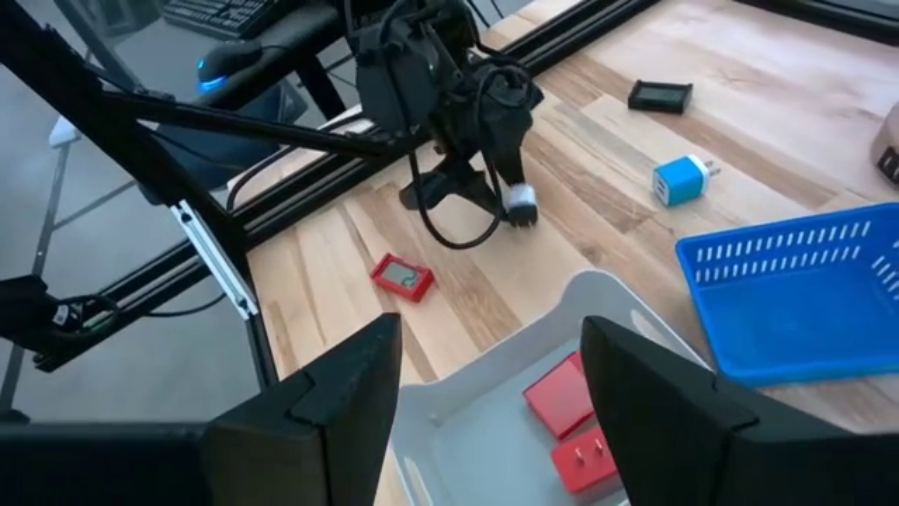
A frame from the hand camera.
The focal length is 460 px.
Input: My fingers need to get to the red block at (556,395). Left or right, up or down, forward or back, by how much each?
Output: 7.0 centimeters right, 16.4 centimeters down and 19.0 centimeters forward to get there.
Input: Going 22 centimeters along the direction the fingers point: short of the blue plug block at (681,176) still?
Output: Yes.
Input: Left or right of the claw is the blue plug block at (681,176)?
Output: Looks like right.
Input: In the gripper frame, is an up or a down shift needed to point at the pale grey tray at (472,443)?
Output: For pointing at the pale grey tray at (472,443), the required vertical shift in the end effector's frame is down.
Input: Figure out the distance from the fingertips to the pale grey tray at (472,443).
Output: About 28.5 centimeters straight-line.
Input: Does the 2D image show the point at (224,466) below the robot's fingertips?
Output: Yes.
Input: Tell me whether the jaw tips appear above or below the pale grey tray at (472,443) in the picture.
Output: The jaw tips appear above the pale grey tray at (472,443) in the picture.
